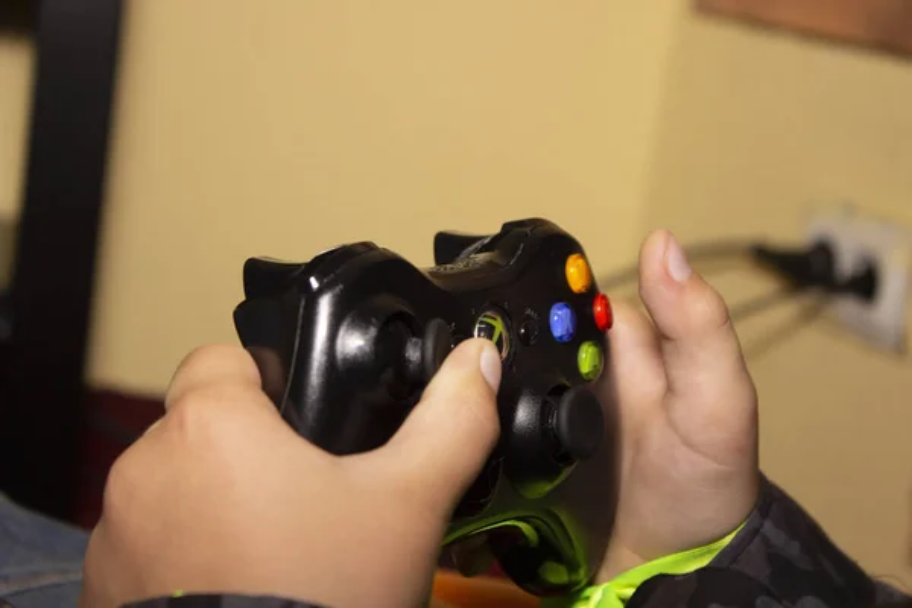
the black game controller located at (399, 344) vs the spot at pixel (642, 519) closest:
the black game controller located at (399, 344)
sensor-to-right analog stick located at (578, 424) distance:
42 cm
the spot at pixel (672, 333) depth from viewpoint:
48 cm
camera-to-spot at pixel (361, 479) distance:
38 cm
